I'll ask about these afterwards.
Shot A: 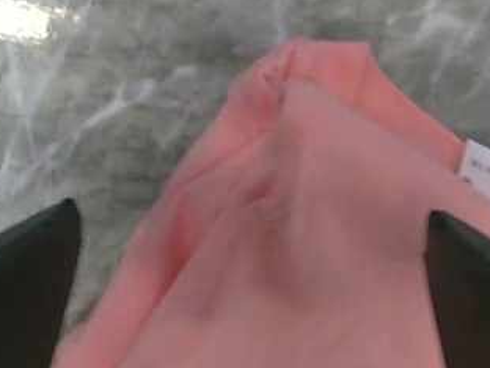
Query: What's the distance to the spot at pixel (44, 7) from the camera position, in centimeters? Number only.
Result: 19.4
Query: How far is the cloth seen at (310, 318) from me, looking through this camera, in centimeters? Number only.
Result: 19.2
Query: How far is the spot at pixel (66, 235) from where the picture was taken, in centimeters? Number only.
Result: 14.5
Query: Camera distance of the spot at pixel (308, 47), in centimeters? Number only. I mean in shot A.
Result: 20.5
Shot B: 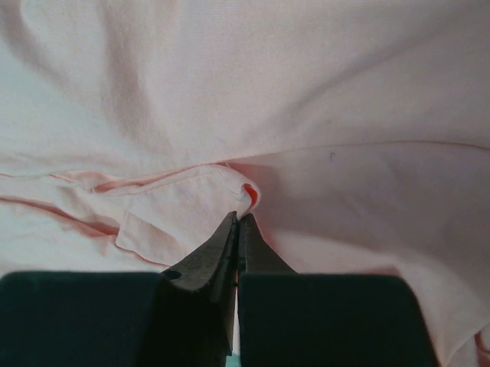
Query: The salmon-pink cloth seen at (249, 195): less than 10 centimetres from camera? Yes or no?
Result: No
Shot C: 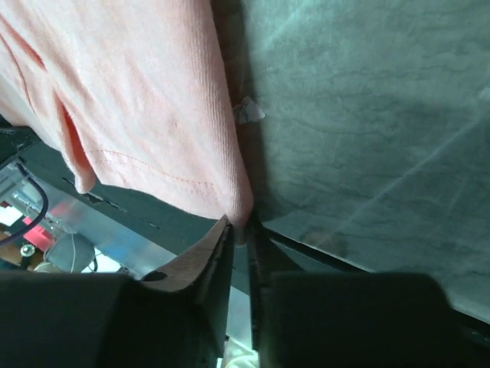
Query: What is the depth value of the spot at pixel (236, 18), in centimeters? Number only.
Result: 7.2
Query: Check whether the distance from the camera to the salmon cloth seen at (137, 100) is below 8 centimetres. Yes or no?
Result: No
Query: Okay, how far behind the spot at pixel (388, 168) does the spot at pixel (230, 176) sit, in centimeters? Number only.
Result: 3.0
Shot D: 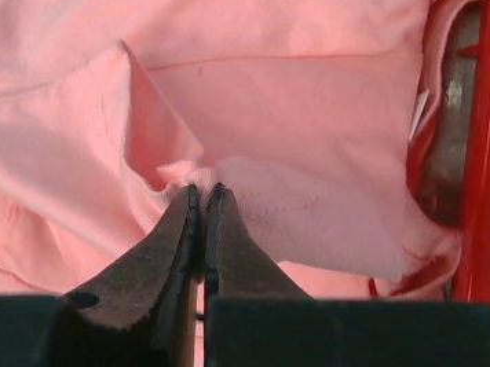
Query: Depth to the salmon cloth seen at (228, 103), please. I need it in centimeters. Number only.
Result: 24.2
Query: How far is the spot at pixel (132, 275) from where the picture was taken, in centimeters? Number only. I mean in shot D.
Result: 8.7
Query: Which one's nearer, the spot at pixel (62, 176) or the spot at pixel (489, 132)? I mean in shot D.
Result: spot at pixel (489, 132)
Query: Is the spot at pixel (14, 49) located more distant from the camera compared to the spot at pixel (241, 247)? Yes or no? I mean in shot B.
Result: Yes
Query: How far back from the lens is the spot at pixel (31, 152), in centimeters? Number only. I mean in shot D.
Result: 21.9
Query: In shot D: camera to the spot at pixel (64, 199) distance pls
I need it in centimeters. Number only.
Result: 21.1
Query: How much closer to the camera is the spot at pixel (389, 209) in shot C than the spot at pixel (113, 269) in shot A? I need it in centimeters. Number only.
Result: 12.5
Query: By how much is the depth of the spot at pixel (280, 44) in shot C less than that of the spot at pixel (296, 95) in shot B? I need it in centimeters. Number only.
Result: 4.3
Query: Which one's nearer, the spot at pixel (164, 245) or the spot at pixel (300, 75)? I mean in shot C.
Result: spot at pixel (300, 75)
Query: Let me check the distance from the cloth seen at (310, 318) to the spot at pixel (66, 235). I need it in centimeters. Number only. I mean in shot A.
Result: 8.3
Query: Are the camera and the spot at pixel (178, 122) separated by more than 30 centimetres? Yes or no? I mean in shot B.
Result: No
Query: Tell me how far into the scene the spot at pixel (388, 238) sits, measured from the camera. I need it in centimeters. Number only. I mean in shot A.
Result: 18.6
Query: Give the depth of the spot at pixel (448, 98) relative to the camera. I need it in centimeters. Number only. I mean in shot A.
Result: 23.2
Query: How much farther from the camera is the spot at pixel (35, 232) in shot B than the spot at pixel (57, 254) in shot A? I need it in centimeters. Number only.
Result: 6.8
